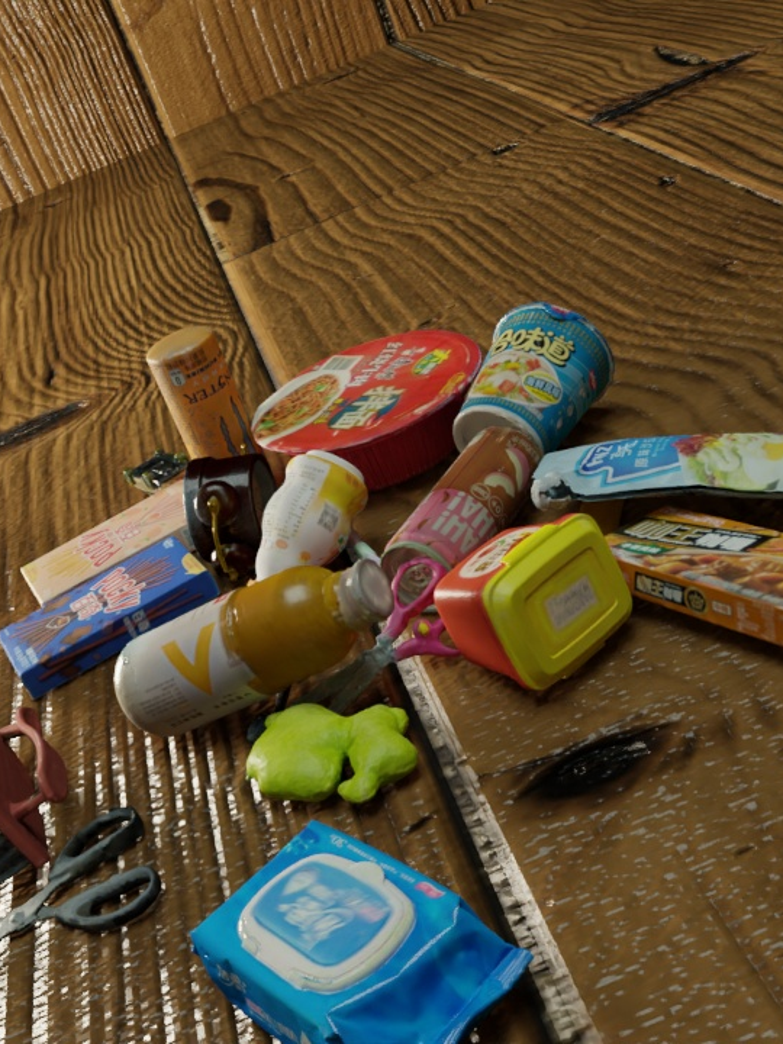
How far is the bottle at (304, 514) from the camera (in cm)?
93.5
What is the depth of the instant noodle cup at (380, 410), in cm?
107.2
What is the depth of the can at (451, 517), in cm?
89.4
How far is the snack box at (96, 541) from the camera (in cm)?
108.2
